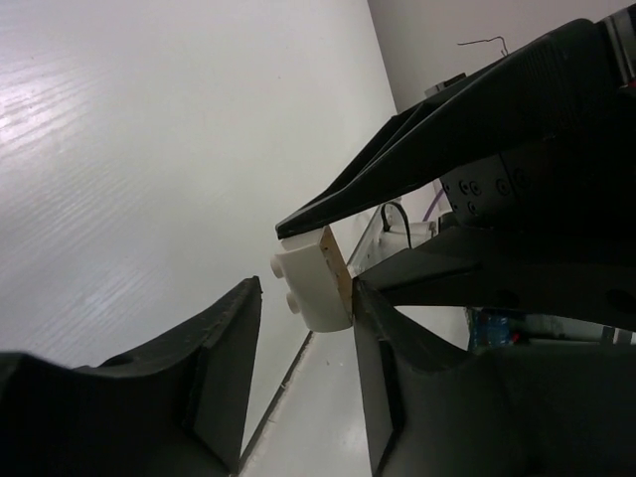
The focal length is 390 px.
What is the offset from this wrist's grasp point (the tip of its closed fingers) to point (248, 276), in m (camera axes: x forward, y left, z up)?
(0.196, 0.058, -0.015)

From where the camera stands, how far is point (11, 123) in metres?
0.199

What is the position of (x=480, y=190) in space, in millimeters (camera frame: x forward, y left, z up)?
(153, -62, 19)

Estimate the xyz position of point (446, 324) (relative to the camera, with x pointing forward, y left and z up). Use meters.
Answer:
(0.857, -0.275, -0.189)

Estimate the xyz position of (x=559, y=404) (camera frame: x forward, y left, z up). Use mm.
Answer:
(31, -19, -13)

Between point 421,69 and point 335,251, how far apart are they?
678 millimetres

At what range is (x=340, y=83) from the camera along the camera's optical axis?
1.687ft

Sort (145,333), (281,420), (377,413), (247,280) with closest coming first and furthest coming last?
(377,413), (247,280), (145,333), (281,420)

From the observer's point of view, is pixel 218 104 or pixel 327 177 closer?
pixel 218 104

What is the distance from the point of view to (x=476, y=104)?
0.103m

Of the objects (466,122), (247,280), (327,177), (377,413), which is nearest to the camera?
(377,413)

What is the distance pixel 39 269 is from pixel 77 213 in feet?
0.122

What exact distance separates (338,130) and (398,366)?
1.522 ft

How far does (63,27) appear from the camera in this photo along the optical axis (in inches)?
8.78

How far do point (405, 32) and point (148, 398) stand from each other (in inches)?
29.76

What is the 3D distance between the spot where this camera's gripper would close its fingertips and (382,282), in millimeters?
30

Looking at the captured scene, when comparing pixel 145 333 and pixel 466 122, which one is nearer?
pixel 466 122

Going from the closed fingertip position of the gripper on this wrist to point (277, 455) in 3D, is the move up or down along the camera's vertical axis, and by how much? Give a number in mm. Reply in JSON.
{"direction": "down", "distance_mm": 182}

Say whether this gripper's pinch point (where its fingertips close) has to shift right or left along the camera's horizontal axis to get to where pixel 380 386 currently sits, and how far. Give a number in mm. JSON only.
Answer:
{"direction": "right", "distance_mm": 19}

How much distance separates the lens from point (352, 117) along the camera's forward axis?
21.19 inches

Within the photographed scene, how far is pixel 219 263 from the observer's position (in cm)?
31.6

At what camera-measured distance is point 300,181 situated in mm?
422

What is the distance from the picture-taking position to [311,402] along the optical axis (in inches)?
16.15

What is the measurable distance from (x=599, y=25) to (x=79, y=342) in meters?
0.266

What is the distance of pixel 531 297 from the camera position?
12.0cm

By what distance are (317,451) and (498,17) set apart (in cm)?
68.0

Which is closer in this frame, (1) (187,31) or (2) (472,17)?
(1) (187,31)
